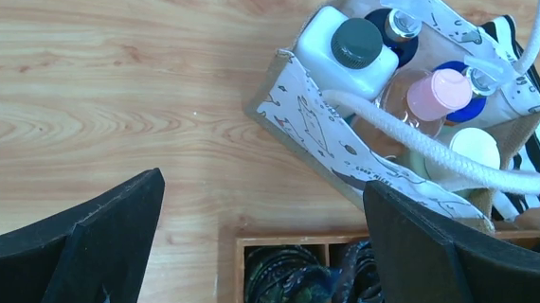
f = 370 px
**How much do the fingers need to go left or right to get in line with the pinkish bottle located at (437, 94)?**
Right by 0.110 m

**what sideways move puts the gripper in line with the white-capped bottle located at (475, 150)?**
Right by 0.162 m

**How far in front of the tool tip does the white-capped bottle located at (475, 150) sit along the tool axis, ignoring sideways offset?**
~0.099 m

